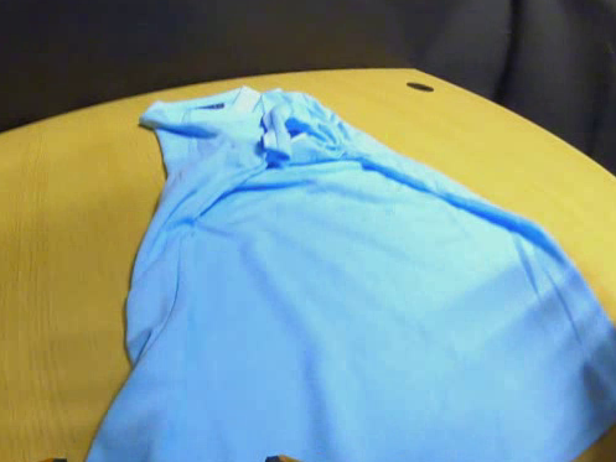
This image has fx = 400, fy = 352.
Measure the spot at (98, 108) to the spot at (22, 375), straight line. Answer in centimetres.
about 51.1 cm
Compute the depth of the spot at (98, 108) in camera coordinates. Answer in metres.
about 0.535 m
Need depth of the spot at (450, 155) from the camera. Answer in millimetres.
about 466 mm
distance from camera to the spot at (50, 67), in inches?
about 17.4 in
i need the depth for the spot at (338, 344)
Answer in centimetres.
about 21.8 cm
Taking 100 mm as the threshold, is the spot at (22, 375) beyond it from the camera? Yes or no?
yes
